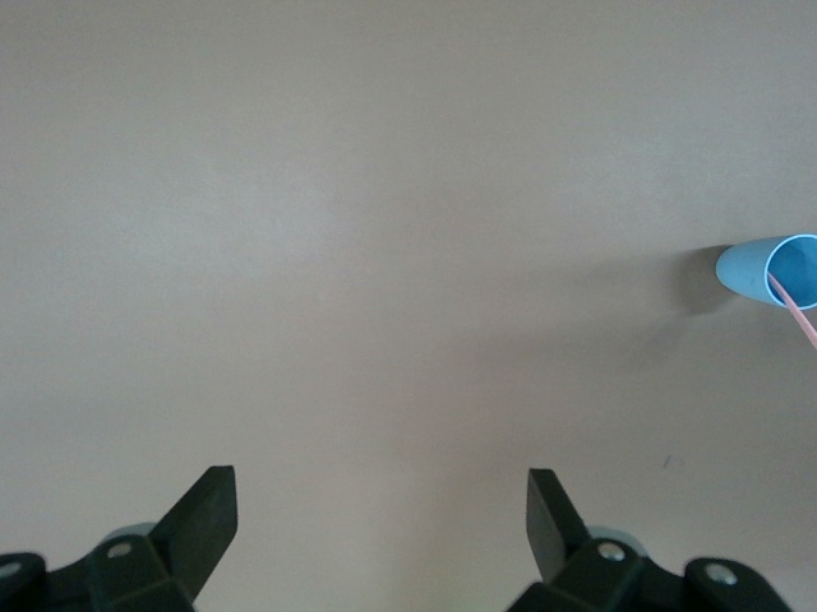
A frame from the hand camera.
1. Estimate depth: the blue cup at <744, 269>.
53.8 cm
